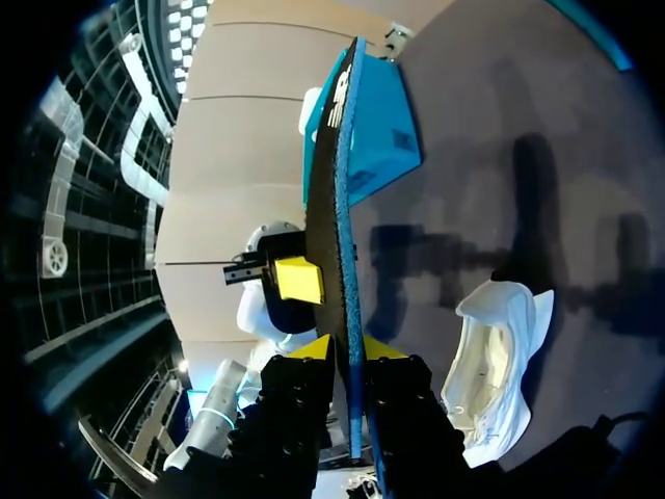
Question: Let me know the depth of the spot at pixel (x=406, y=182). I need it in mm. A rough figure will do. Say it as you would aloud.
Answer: four hundred ten millimetres

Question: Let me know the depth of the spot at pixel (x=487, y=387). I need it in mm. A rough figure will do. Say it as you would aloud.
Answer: two hundred five millimetres

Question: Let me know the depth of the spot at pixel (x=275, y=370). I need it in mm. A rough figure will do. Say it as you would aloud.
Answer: seventy-six millimetres

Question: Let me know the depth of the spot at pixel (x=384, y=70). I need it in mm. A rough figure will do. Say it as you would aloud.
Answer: three hundred fifty-six millimetres

